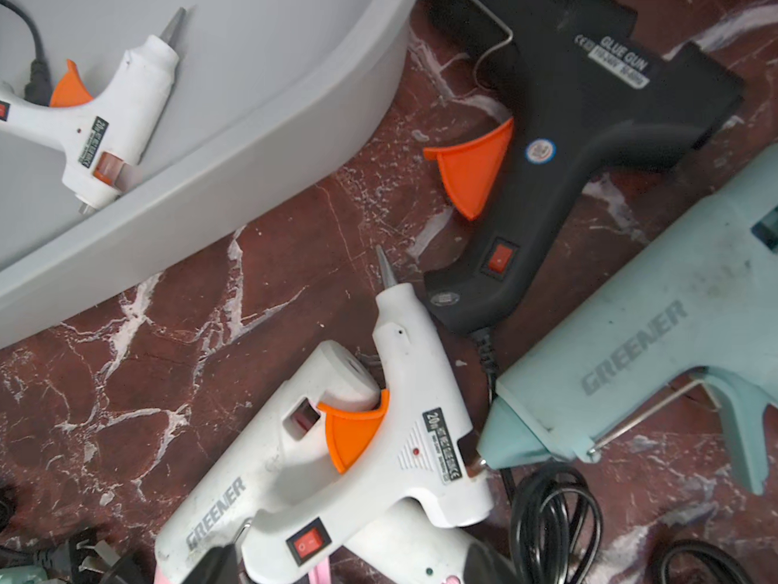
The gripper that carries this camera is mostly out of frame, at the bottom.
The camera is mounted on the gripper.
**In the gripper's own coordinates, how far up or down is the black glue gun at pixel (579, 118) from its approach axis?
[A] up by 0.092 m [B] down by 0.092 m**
A

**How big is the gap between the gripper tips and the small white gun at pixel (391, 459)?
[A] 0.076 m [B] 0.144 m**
A

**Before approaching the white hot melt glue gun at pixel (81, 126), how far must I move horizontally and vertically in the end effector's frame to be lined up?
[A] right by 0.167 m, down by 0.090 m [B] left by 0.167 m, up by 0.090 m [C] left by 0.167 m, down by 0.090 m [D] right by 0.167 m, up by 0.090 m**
B

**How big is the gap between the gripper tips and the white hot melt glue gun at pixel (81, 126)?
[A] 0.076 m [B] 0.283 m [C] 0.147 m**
B

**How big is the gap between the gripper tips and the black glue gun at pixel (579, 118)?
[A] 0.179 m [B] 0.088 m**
A

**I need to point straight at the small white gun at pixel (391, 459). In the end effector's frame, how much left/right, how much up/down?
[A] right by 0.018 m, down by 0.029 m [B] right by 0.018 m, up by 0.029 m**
A

